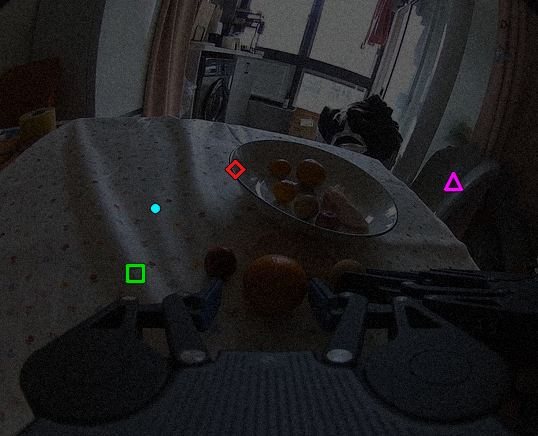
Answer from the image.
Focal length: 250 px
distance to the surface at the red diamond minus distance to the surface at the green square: 3.8 inches
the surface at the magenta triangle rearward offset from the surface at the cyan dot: 26.4 inches
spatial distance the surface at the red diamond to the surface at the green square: 5.7 inches
